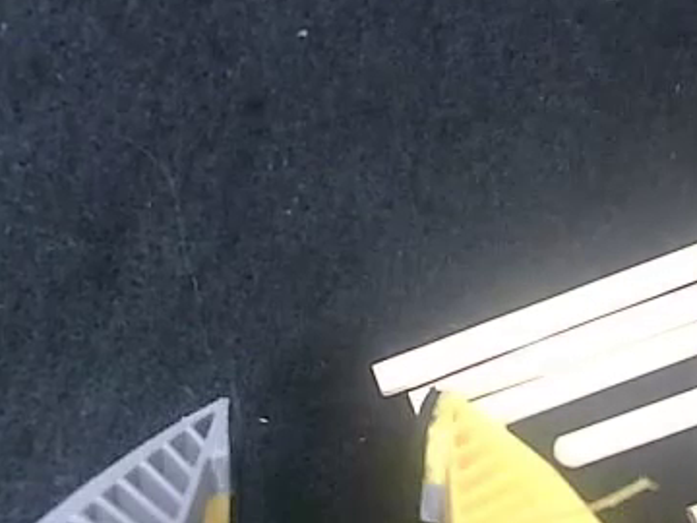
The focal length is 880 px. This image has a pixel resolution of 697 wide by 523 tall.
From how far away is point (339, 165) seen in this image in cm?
14.3

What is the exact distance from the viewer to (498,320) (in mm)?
145

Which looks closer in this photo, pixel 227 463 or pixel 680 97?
pixel 227 463

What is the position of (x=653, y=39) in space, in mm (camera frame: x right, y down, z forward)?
(50, -36, 148)

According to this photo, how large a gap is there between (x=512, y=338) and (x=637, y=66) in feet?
0.161

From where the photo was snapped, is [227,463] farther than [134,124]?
No

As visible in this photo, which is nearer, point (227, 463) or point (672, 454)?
point (227, 463)

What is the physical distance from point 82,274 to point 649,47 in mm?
99

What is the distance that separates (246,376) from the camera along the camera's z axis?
141 mm

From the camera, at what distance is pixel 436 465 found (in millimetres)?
126

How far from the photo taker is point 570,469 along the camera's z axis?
0.146 meters

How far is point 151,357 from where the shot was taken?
14.0 cm

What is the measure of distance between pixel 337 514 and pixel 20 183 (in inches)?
2.88

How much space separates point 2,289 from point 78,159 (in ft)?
0.077

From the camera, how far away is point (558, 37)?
0.481 ft

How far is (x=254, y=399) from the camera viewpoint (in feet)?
0.463

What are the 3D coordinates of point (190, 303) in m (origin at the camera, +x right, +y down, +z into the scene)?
(-0.025, 0.007, 0.140)

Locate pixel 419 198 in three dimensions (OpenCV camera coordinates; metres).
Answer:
(0.011, -0.010, 0.144)

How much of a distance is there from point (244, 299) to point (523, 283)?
1.80 inches

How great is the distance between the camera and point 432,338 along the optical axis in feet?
0.471

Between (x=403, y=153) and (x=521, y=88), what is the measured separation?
22 millimetres
